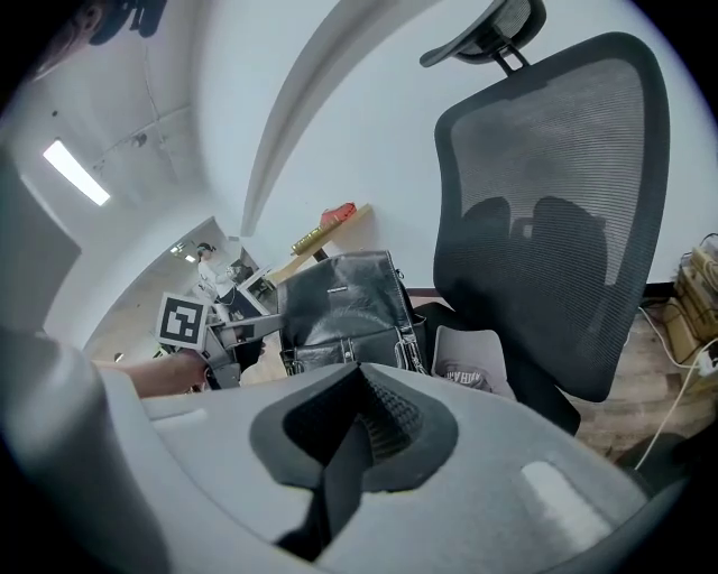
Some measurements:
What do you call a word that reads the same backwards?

A palindrome

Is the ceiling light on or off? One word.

On

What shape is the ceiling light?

It is a long, narrow rectangle.

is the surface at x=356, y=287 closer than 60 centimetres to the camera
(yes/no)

yes

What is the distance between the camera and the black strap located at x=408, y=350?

approx. 24.6 centimetres

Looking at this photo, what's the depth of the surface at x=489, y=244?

approx. 28.3 centimetres

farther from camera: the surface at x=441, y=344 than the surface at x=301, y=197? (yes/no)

no

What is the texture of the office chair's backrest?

It has a fine mesh texture.

